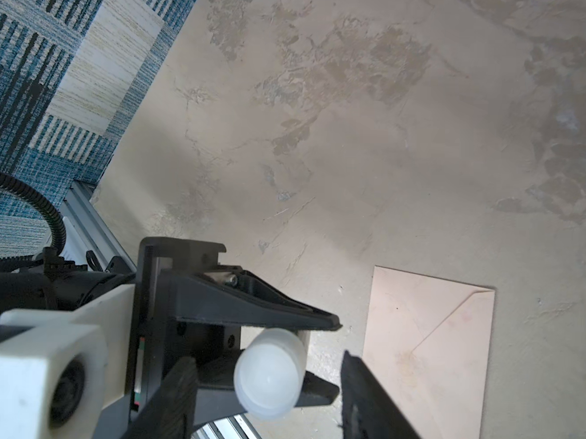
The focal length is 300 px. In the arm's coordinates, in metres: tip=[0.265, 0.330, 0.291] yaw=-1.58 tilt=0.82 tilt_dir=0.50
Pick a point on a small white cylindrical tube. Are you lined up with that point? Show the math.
Small white cylindrical tube: pixel (268, 378)
Where the gripper would land if lowered vertically: (292, 361)
Gap right in the picture ≈ -0.009 m
Gap up in the picture ≈ -0.006 m
Picture right, in the arm's axes = (cos(yaw), sin(yaw)) = (cos(-1.58), sin(-1.58)) = (-0.009, -1.000)
Picture up, in the arm's axes = (-sin(yaw), cos(yaw)) = (1.000, -0.009)
Move = gap right × picture right + gap up × picture up = -0.009 × (-0.009, -1.000) + (-0.006) × (1.000, -0.009) = (-0.006, 0.009) m
Goal = tip + move = (0.265, 0.330) + (-0.006, 0.009) = (0.259, 0.339) m
Length of the move = √((-0.006)² + 0.009²) = 0.011 m
Lined up (within 0.02 m)? 0.011 < 0.02, so yes
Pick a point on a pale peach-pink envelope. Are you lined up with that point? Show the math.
Pale peach-pink envelope: pixel (431, 360)
Where the gripper would land if lowered vertically: (292, 361)
Gap right in the picture ≈ 0.045 m
Gap up in the picture ≈ -0.047 m
Picture right, in the arm's axes = (cos(yaw), sin(yaw)) = (cos(-1.58), sin(-1.58)) = (-0.009, -1.000)
Picture up, in the arm's axes = (-sin(yaw), cos(yaw)) = (1.000, -0.009)
Move = gap right × picture right + gap up × picture up = 0.045 × (-0.009, -1.000) + (-0.047) × (1.000, -0.009) = (-0.047, -0.045) m
Goal = tip + move = (0.265, 0.330) + (-0.047, -0.045) = (0.218, 0.285) m
Length of the move = √((-0.047)² + (-0.045)²) = 0.065 m
Lined up (within 0.02 m)? 0.065 ≥ 0.02, so no
